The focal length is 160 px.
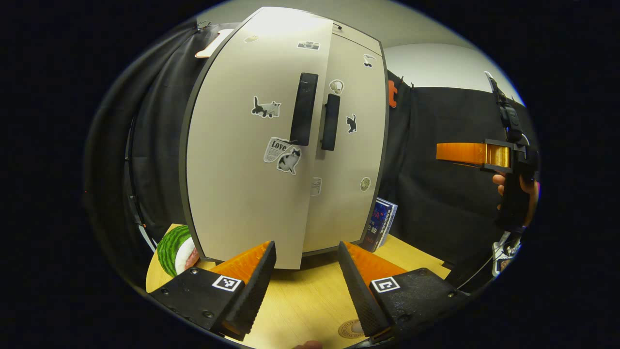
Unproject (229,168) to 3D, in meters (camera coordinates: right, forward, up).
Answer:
(-0.136, 0.240, 0.016)

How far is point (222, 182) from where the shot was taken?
24.4cm

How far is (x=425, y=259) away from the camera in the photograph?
43.5 cm

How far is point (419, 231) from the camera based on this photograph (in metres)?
0.741

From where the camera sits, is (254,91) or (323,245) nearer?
(254,91)

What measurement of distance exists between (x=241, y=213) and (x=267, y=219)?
0.165 ft

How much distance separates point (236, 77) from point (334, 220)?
16.21 inches

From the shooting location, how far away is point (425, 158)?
0.663 m

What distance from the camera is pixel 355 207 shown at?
1.263ft

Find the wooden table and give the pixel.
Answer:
(310, 300)

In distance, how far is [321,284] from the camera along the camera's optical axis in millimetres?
368

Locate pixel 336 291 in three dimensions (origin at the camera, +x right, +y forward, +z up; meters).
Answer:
(0.082, 0.334, -0.385)

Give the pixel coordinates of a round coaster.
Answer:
(349, 328)

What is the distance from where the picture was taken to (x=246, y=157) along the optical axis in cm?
24.1

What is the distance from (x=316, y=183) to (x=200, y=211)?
247mm

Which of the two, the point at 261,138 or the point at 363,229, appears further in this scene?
the point at 363,229

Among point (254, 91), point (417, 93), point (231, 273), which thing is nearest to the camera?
point (231, 273)

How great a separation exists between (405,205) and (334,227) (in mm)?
625

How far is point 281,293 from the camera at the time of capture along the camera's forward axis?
317 mm
